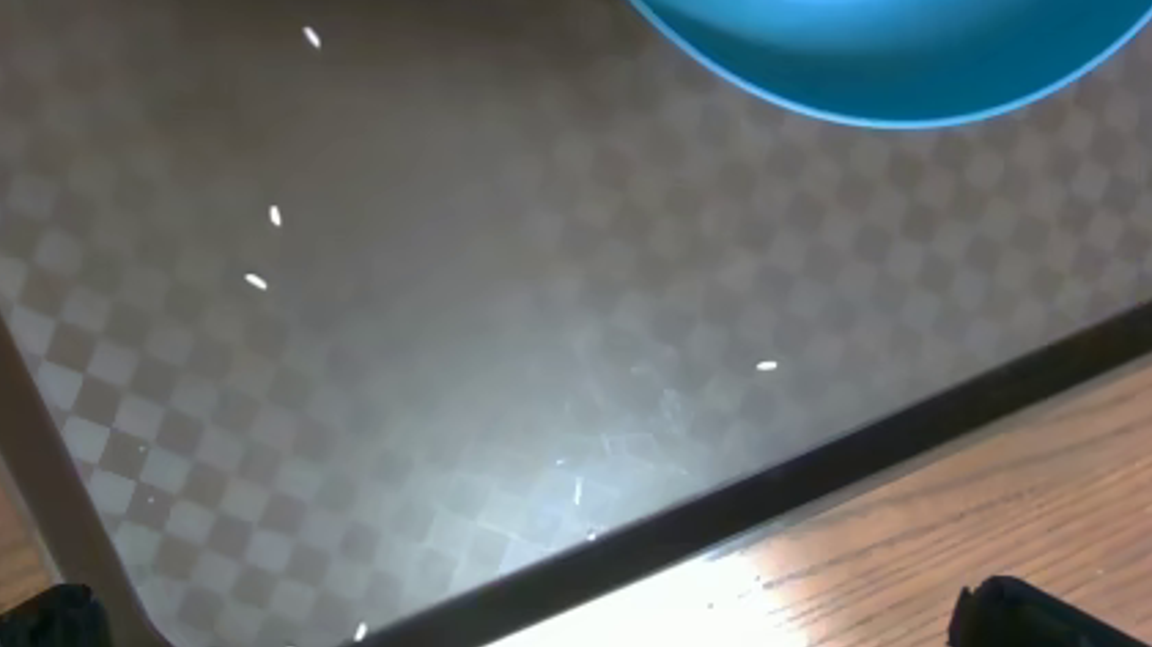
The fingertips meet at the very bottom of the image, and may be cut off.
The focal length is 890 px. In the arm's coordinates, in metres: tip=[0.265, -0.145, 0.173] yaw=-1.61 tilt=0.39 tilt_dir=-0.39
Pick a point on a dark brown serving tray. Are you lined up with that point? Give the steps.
Dark brown serving tray: at (440, 313)
Going straight down, the gripper lands at: (441, 372)
Offset right in the picture ≈ -0.001 m
Offset up in the picture ≈ 0.018 m
Picture right, in the arm's axes = (cos(yaw), sin(yaw)) = (cos(-1.61), sin(-1.61)) = (-0.039, -0.999)
Picture up, in the arm's axes = (-sin(yaw), cos(yaw)) = (0.999, -0.039)
Move = offset right * picture right + offset up * picture up = -0.001 * (-0.039, -0.999) + 0.018 * (0.999, -0.039) = (0.018, 0.000) m
New position = tip + move = (0.265, -0.145) + (0.018, 0.000) = (0.283, -0.145) m
Distance to move = sqrt(0.018^2 + 0.000^2) = 0.018 m
Lined up (within 0.02 m)? 0.018 < 0.02, so yes
